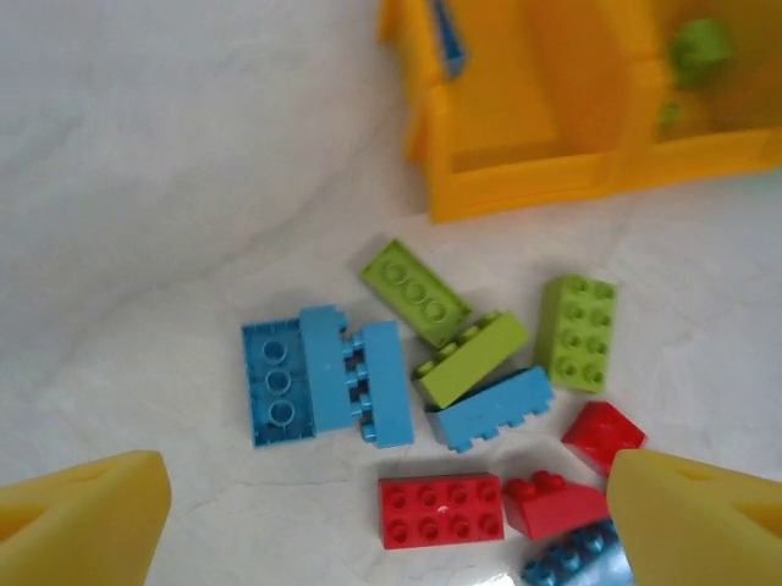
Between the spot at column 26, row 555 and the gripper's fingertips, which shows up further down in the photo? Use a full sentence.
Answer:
The spot at column 26, row 555 is further down in the photo.
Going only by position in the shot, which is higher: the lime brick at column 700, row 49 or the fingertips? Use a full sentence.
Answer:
In the shot, the lime brick at column 700, row 49 appears higher than the fingertips.
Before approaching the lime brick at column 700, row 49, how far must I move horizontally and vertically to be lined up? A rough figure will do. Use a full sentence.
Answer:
Relative to where the gripper currently aims, the lime brick at column 700, row 49 lies 21 cm right and 8 cm up.
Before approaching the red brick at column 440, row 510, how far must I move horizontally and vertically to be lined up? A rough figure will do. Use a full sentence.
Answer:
Relative to where the gripper currently aims, the red brick at column 440, row 510 lies 3 cm right and 14 cm down.
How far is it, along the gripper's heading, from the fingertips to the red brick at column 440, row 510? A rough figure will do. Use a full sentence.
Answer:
To be level with the red brick at column 440, row 510, the gripper must still advance 11 cm.
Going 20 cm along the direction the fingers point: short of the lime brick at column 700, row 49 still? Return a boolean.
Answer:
true
